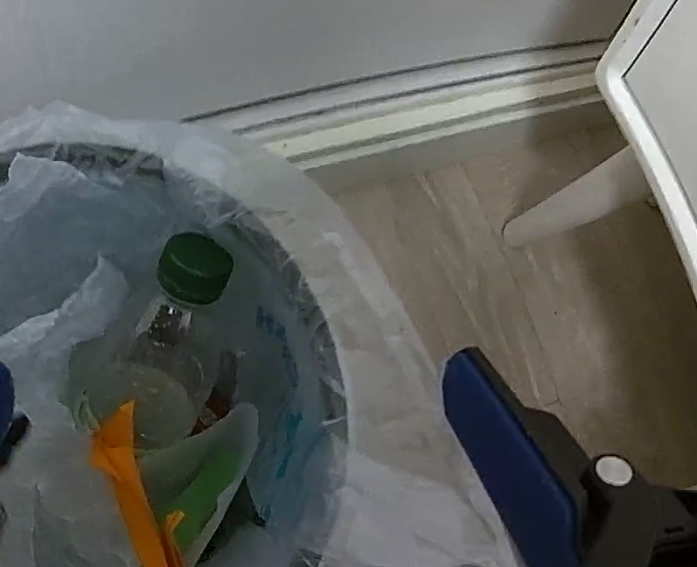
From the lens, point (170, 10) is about 34.9 cm away.
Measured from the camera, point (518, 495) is 8.7 cm away.
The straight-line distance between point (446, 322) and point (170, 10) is 38.7 cm.
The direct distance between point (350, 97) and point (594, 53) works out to 31.5 cm.
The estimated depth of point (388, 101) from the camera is 53.5 cm.
